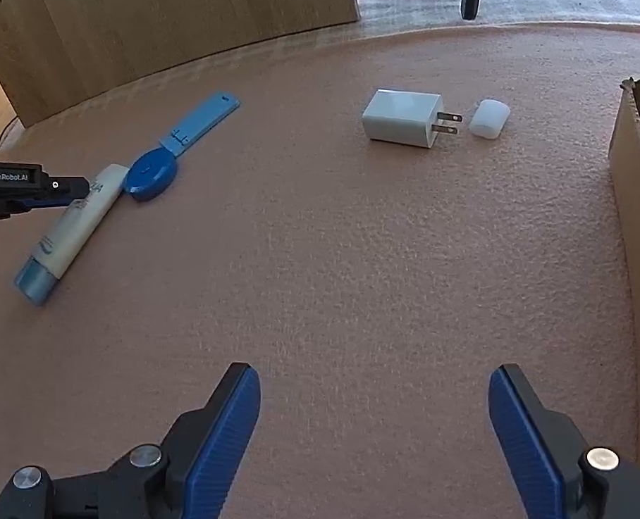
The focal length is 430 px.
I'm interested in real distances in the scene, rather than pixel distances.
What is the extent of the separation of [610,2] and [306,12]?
32.9cm

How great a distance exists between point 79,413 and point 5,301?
0.613 feet

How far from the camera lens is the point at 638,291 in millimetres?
171

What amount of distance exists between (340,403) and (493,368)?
77mm

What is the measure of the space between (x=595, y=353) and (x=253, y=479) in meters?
0.182

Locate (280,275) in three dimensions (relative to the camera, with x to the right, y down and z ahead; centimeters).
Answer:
(-2.4, 1.0, 26.0)

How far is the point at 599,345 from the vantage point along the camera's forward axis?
17.9 centimetres

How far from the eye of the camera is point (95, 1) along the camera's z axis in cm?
40.9

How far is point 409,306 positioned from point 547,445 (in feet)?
0.501

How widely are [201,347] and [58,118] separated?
49.2 centimetres

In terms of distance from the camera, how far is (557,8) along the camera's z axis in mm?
337

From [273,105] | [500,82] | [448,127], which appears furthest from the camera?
[273,105]

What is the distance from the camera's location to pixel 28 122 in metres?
0.562

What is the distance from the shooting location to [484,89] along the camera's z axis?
0.293 m

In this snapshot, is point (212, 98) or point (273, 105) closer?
point (273, 105)

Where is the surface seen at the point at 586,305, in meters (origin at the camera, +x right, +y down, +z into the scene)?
(0.135, 0.024, 0.191)

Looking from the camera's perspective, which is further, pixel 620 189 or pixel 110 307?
pixel 110 307

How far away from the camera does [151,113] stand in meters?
0.426

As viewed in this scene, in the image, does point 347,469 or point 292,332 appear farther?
point 292,332

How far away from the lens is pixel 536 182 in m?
0.238

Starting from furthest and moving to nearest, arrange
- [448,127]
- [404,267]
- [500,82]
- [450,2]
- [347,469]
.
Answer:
1. [450,2]
2. [500,82]
3. [448,127]
4. [404,267]
5. [347,469]

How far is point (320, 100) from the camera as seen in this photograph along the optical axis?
0.340m

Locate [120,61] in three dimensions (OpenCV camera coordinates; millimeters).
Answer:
(-261, -248, 473)
